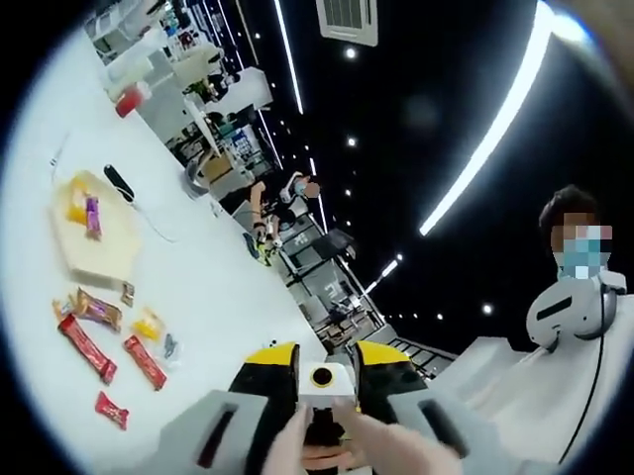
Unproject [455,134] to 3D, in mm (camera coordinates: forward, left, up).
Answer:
(1691, -1416, 1197)

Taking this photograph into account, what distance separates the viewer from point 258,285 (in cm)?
106.8

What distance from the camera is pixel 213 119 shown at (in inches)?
117.82

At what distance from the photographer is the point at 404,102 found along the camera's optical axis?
1.99m

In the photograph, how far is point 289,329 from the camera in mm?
1111

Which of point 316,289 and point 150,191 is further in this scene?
point 316,289

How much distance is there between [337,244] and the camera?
6.862 ft

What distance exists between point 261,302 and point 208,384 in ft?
2.16

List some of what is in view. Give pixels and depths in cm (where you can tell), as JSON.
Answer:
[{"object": "dark ceiling", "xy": [426, 109], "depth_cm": 180.5}, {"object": "light strip", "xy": [503, 121]}]

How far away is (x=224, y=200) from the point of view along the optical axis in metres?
1.50

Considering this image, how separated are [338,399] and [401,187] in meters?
3.39

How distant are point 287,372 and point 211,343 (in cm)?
43.7

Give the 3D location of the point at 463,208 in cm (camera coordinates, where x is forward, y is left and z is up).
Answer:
(220.1, -176.7, 46.7)

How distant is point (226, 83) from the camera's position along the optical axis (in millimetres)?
2630

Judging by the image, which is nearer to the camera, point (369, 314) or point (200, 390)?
point (200, 390)

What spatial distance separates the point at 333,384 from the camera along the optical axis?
20.4 centimetres

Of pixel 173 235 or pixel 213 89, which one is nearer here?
pixel 173 235

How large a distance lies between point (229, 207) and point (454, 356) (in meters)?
5.05
